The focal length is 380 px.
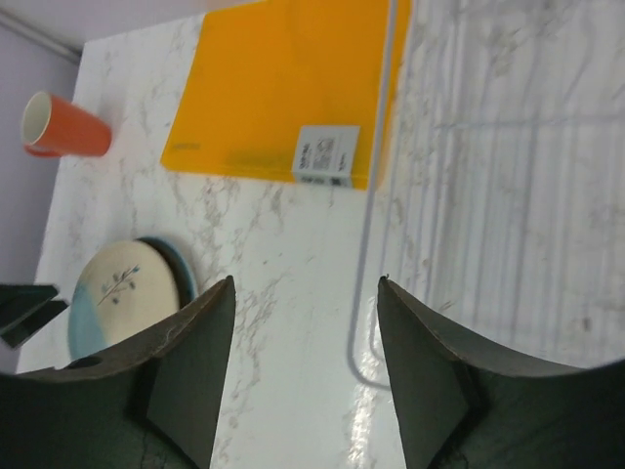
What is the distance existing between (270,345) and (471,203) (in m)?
0.258

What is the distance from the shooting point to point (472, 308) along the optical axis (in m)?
0.331

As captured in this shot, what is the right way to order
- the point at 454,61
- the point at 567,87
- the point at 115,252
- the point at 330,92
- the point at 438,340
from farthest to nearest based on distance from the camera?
the point at 115,252 > the point at 330,92 > the point at 454,61 > the point at 567,87 > the point at 438,340

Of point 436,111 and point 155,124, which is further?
point 155,124

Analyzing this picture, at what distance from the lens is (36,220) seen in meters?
0.737

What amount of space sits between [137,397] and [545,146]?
0.356 meters

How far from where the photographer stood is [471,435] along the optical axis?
0.064 m

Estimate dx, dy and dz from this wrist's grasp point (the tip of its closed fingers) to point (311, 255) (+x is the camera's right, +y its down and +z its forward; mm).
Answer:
(2, 1, 269)

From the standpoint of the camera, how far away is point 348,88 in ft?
1.341

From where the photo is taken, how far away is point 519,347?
0.310 metres

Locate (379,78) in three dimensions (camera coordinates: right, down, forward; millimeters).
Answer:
(71, -163, 395)

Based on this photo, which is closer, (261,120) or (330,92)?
(330,92)

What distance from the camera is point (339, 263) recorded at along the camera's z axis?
400 millimetres

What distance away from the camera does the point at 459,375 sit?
6.8 centimetres

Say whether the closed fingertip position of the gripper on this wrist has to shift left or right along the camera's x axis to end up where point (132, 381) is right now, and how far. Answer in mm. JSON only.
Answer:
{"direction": "left", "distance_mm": 29}

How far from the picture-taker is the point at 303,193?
0.433m

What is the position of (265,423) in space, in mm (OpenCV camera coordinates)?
(-50, 208, 419)

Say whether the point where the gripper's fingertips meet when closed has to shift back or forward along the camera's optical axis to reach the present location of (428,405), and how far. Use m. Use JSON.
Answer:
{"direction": "back", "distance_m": 0.063}

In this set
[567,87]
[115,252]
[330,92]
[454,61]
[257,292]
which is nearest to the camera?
[567,87]

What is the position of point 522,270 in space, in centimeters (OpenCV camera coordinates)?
(17.7, 2.9, 31.6)

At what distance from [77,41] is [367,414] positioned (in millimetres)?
822

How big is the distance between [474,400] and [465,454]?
0.054 ft

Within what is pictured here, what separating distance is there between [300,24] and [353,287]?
324 mm

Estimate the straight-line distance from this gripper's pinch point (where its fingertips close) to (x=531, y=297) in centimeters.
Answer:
24.6

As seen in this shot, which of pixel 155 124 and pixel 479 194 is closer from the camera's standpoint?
pixel 479 194

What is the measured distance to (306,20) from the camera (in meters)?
0.460

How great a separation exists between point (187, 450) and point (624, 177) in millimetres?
350
